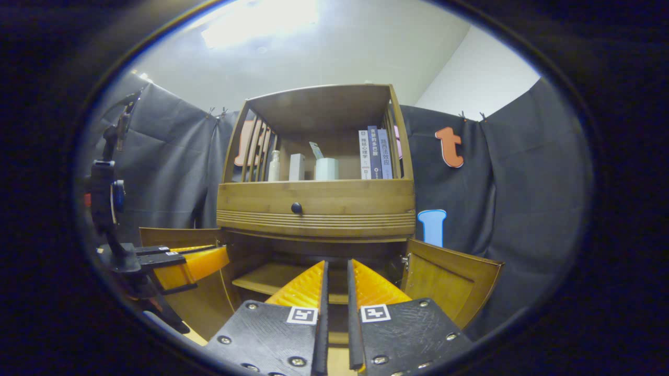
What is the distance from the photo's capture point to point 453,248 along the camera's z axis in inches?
25.65

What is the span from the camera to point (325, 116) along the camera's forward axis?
70.6 centimetres

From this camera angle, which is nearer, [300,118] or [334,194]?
[334,194]

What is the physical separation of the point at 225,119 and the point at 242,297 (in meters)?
1.19

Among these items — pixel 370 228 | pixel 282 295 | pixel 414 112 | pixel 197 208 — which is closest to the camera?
pixel 282 295

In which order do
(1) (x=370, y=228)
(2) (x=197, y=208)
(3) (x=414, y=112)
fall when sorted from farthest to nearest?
1. (3) (x=414, y=112)
2. (2) (x=197, y=208)
3. (1) (x=370, y=228)

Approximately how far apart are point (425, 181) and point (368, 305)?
0.82 metres

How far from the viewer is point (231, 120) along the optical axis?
0.90 metres

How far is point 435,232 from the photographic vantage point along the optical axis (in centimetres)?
68.6

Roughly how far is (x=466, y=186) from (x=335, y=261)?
2.644 ft

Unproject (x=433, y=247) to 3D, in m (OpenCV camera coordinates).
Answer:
(0.171, 0.111, 0.243)

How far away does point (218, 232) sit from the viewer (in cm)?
39.2

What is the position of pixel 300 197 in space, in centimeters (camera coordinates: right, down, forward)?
(-7.9, 1.4, 38.0)

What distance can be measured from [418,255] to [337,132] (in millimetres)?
734

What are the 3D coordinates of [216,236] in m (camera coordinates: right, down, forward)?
(-0.342, 0.148, 0.383)

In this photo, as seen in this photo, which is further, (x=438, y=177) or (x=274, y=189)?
(x=438, y=177)

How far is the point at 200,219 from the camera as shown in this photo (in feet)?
2.31

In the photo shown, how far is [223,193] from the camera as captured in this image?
16.38 inches

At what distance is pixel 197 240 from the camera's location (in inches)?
12.25

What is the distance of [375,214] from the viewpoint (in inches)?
14.05

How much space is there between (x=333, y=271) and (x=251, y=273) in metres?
0.33

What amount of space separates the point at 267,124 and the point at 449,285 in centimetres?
95.1

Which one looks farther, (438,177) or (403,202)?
(438,177)
